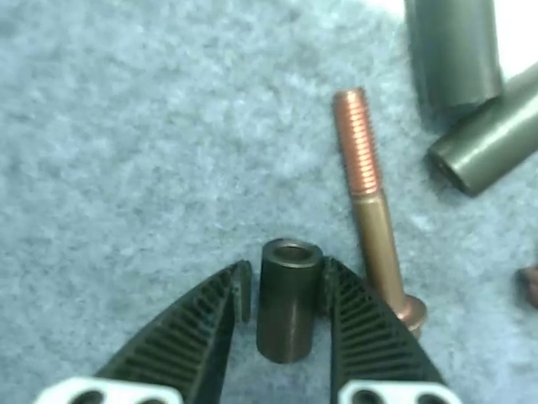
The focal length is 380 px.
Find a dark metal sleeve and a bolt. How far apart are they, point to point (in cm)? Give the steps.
Dark metal sleeve: at (292, 263), depth ≈ 10.1 cm
Bolt: at (372, 216), depth ≈ 10.1 cm
Difference in the image plane ≈ 2.5 cm
Depth difference = 10.1 - 10.1 = 0.0 cm
Distance = √(difference in the image plane² + depth difference²) = √(2.5² + 0.0²) = 2.5 cm
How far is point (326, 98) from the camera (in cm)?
10.0
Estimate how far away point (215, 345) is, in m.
0.09
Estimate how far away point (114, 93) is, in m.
0.10
